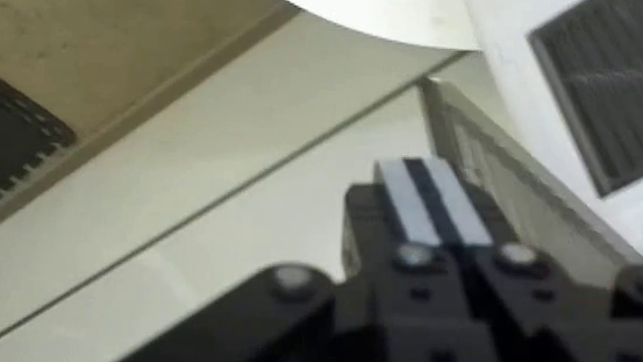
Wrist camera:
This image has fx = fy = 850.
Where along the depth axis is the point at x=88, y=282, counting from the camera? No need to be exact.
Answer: 178 centimeters
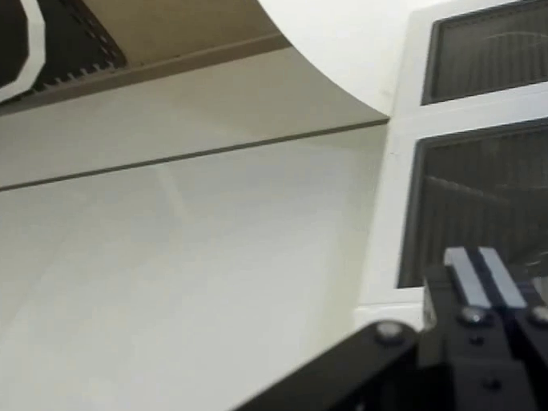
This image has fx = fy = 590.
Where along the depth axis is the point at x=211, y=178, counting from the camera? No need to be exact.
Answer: 140 centimeters
